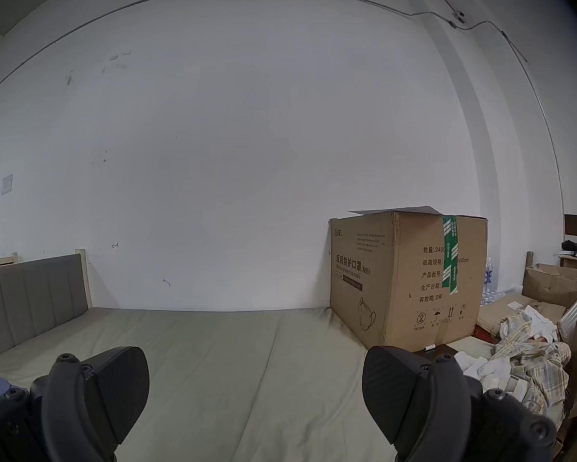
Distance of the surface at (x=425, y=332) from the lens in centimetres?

In camera coordinates, the surface at (x=425, y=332) has a depth of 67.1 cm.

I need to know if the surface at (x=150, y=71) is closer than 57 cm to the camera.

No

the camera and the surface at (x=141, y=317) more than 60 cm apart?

Yes

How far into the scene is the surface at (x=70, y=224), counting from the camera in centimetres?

The surface at (x=70, y=224) is at a depth of 97.9 cm.

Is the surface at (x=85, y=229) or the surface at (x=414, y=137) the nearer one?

Between the surface at (x=85, y=229) and the surface at (x=414, y=137), the one closer to the camera is the surface at (x=85, y=229).

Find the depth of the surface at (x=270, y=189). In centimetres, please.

The surface at (x=270, y=189) sits 120.3 cm from the camera.

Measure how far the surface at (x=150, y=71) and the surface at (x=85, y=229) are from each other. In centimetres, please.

The straight-line distance between the surface at (x=150, y=71) and the surface at (x=85, y=229) is 116.2 cm.

